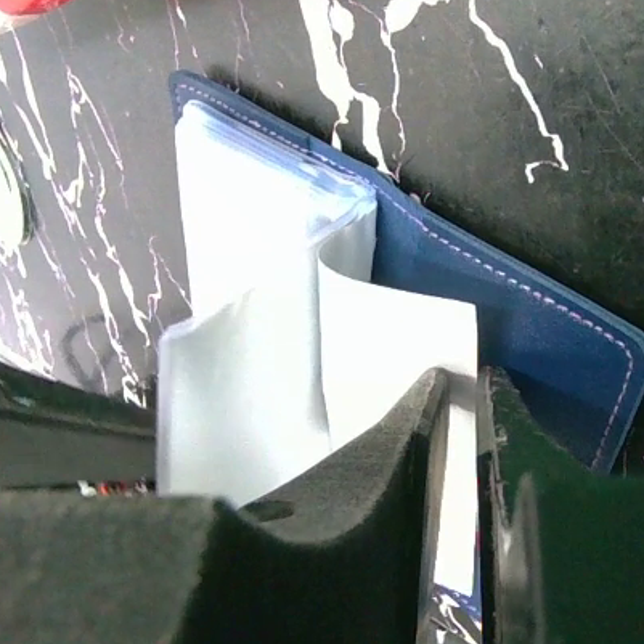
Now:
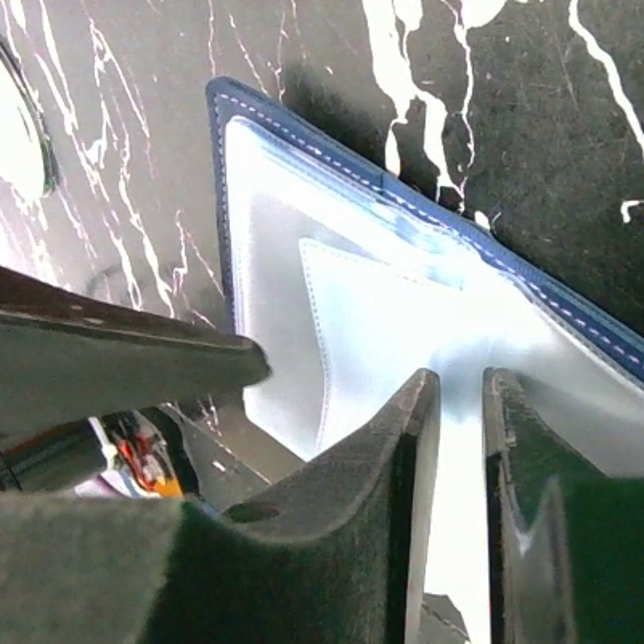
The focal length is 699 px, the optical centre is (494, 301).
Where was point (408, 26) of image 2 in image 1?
[343, 37]
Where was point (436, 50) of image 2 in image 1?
[367, 55]
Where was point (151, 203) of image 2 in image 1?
[126, 234]
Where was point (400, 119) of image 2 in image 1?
[342, 120]
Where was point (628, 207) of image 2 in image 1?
[531, 169]
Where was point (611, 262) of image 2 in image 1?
[522, 220]
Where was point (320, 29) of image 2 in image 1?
[270, 49]
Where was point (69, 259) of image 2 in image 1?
[48, 304]
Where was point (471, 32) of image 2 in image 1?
[394, 36]
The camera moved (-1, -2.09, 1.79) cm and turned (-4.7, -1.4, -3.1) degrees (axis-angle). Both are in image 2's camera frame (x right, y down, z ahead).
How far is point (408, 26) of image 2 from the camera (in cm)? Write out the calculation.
Match in image 1: (343, 37)
Lens distortion: small
Corrected for the turn = (343, 37) rotated by (4.7, 1.4, 3.1) degrees = (372, -37)
Disparity in y = -37 - 26 = -63 px
Pixels from centre = -37 - 301 = -338 px
Depth = (focal length × move down - pixels from centre × move ahead) / disparity = (699 × (-2.09) - (-338) × 1.79) / (-63) = (-1460.91 - (-605.02)) / (-63) = -855.89 / (-63) = 13.6 cm
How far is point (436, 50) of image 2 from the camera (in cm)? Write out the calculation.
Match in image 1: (367, 55)
Lens distortion: small
Corrected for the turn = (367, 55) rotated by (4.7, 1.4, 3.1) degrees = (396, -17)
Disparity in y = -17 - 50 = -67 px
Pixels from centre = -17 - 301 = -318 px
Depth = (focal length × move down - pixels from centre × move ahead) / disparity = (699 × (-2.09) - (-318) × 1.79) / (-67) = (-1460.91 - (-569.22)) / (-67) = -891.69 / (-67) = 13.3 cm
